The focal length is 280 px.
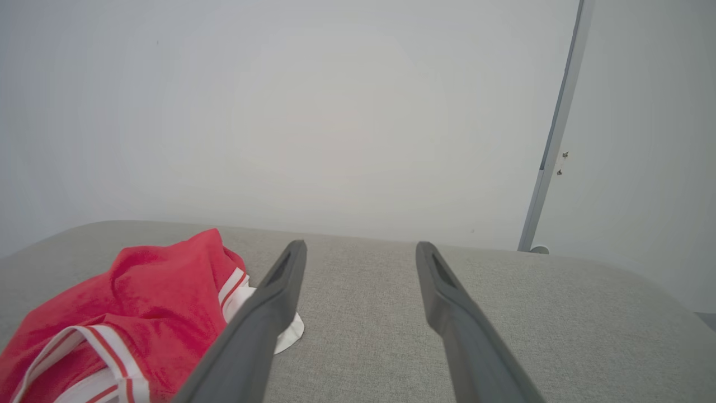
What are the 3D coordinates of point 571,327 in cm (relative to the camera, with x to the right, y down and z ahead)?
(22.5, 13.4, 28.7)

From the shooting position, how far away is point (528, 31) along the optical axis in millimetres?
450

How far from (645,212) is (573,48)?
1.324 ft

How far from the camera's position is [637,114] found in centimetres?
51.5

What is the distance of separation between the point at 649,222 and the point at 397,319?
2.196 feet

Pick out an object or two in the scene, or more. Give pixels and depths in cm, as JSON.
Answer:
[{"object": "garment", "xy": [133, 313], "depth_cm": 22.7}, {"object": "grey vertical post", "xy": [550, 140], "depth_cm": 52.5}]

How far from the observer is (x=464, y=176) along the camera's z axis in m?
0.555

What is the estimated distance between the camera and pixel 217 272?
10.92 inches

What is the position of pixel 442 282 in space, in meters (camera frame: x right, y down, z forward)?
(0.026, 0.025, 0.086)

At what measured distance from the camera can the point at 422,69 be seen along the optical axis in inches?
19.41

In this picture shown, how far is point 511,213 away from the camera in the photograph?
569 mm

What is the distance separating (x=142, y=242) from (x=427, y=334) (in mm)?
487

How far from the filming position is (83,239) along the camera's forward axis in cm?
49.9

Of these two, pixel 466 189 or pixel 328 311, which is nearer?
pixel 328 311

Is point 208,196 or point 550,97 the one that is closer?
point 550,97

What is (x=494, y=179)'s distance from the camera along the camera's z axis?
21.62 inches

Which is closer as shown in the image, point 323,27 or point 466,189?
point 323,27

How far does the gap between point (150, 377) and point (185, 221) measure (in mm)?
583
